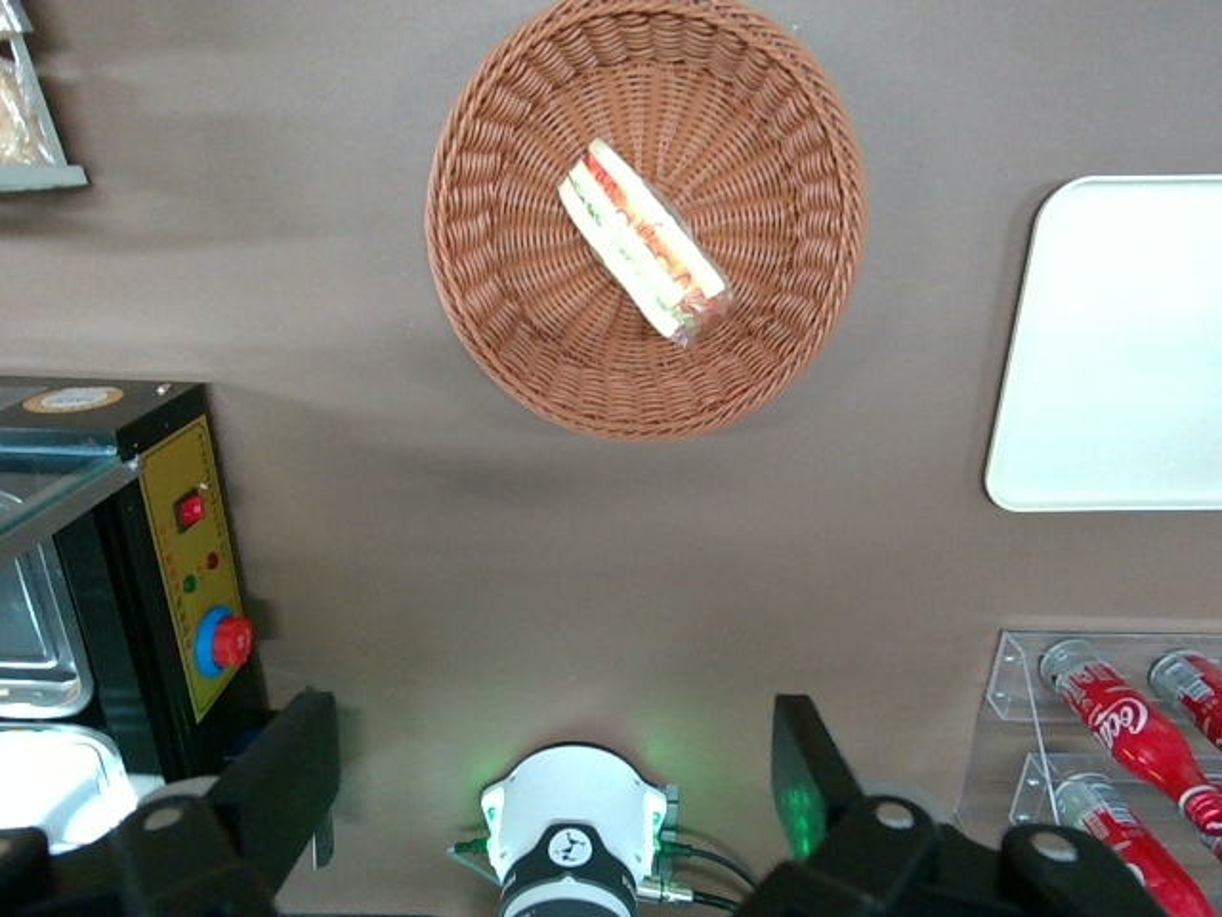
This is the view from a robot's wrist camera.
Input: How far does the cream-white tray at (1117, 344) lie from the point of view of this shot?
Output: ~57.8 centimeters
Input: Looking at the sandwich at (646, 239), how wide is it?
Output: ~5.1 centimeters
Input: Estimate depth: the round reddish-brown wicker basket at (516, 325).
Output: ~55.4 centimeters
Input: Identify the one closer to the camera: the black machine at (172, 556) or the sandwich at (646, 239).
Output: the sandwich
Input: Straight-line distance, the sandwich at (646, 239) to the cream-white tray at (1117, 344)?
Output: ~39.7 centimeters
